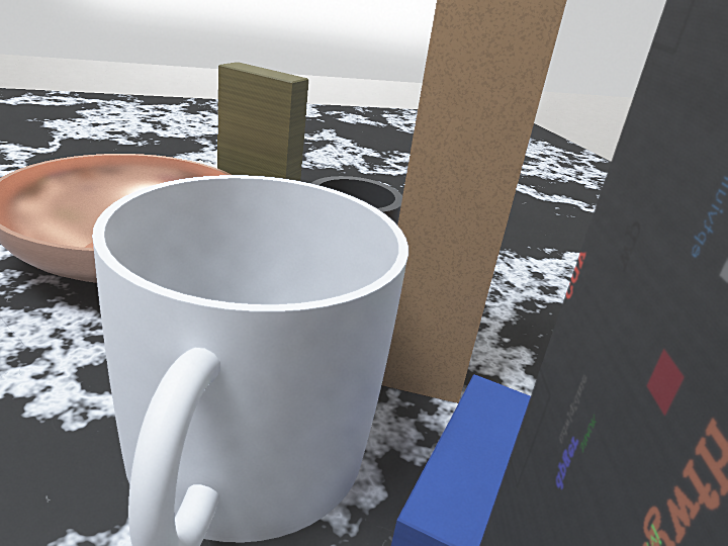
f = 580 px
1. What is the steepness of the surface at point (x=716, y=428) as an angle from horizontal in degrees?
90
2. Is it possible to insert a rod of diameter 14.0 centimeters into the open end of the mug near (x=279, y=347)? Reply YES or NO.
NO
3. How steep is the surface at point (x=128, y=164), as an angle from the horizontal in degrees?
80
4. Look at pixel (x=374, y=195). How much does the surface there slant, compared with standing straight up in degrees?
0
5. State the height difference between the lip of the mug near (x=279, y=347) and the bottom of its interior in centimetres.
8.6
